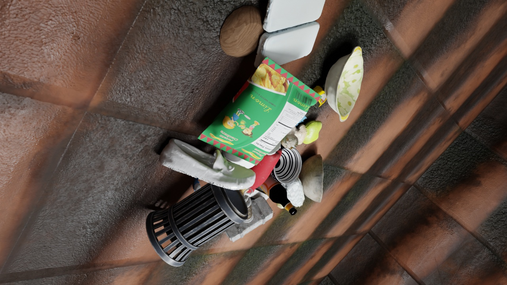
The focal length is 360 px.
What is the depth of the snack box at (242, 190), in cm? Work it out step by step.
Edge pixels: (214, 153), (243, 194)
True size ~ 14.9 cm
Size in pixels = sqrt((243 - 214)**2 + (194 - 153)**2) = 50 px
Depth = focal length * true size / size in pixels = 360 * 14.9 / 50 = 107.3 cm
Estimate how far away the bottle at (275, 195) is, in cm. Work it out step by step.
Edge pixels: (264, 182), (297, 211)
True size ~ 14.4 cm
Size in pixels = sqrt((297 - 264)**2 + (211 - 182)**2) = 44 px
Depth = focal length * true size / size in pixels = 360 * 14.4 / 44 = 117.8 cm
